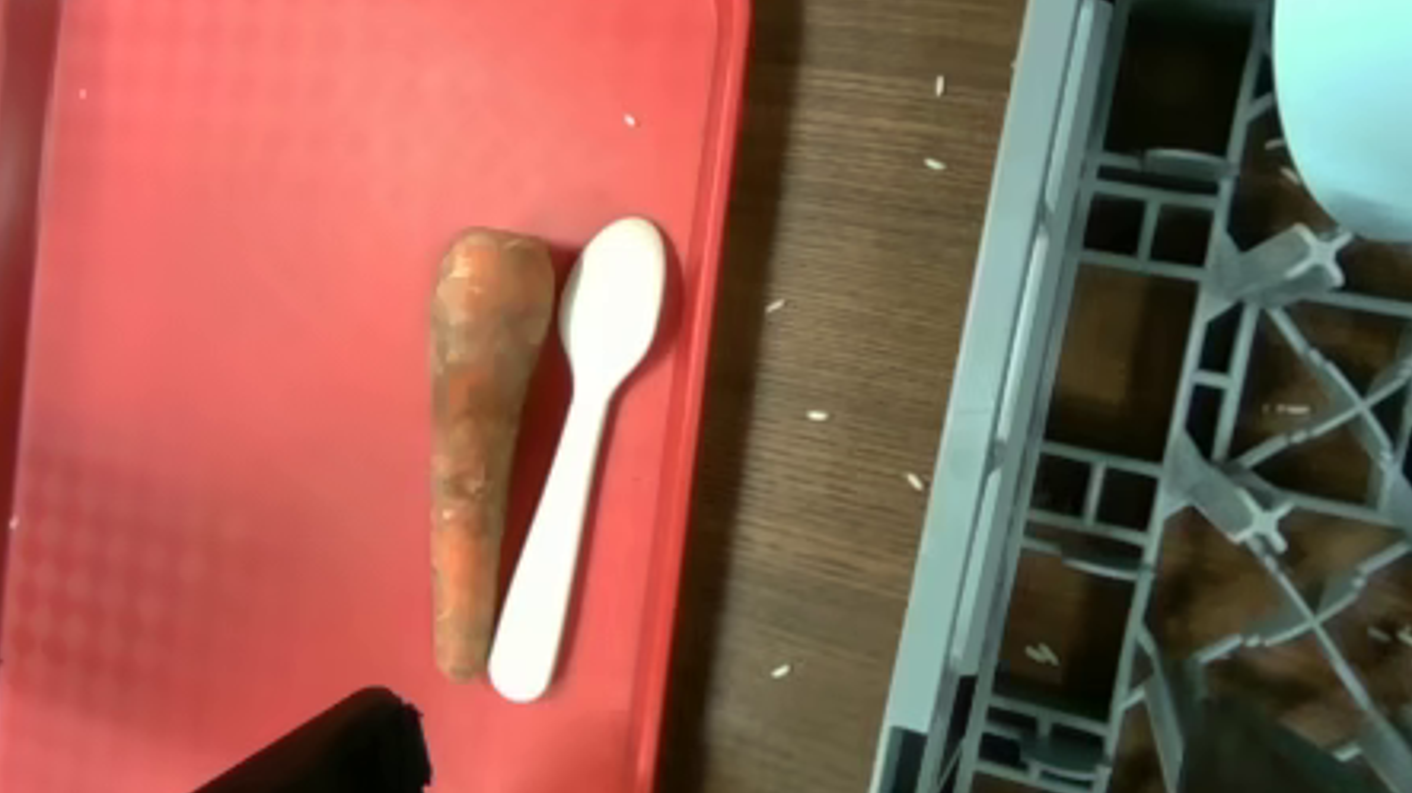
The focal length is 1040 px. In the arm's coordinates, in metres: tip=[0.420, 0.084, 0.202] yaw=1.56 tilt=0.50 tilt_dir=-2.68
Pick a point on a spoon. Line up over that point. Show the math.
Spoon: pixel (610, 304)
Going straight down, the gripper lands at: (934, 551)
Gap right in the picture ~ -0.112 m
Gap up in the picture ~ 0.057 m
Picture right, in the arm's axes = (cos(yaw), sin(yaw)) = (cos(1.56), sin(1.56)) = (0.011, 1.000)
Picture up, in the arm's axes = (-sin(yaw), cos(yaw)) = (-1.000, 0.011)
Move = gap right * picture right + gap up * picture up = -0.112 * (0.011, 1.000) + 0.057 * (-1.000, 0.011) = (-0.058, -0.111) m
Target = tip + move = (0.420, 0.084) + (-0.058, -0.111) = (0.362, -0.027) m
Length of the move = sqrt((-0.058)**2 + (-0.111)**2) = 0.125 m
Lined up before moving (within 0.02 m)? 0.125 >= 0.02, so no
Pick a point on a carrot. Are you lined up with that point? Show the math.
Carrot: pixel (492, 300)
Going straight down, the gripper lands at: (934, 551)
Gap right in the picture ~ -0.138 m
Gap up in the picture ~ 0.057 m
Picture right, in the arm's axes = (cos(yaw), sin(yaw)) = (cos(1.56), sin(1.56)) = (0.011, 1.000)
Picture up, in the arm's axes = (-sin(yaw), cos(yaw)) = (-1.000, 0.011)
Move = gap right * picture right + gap up * picture up = -0.138 * (0.011, 1.000) + 0.057 * (-1.000, 0.011) = (-0.059, -0.137) m
Target = tip + move = (0.420, 0.084) + (-0.059, -0.137) = (0.361, -0.053) m
Length of the move = sqrt((-0.059)**2 + (-0.137)**2) = 0.149 m
Lined up (within 0.02 m)? 0.149 >= 0.02, so no
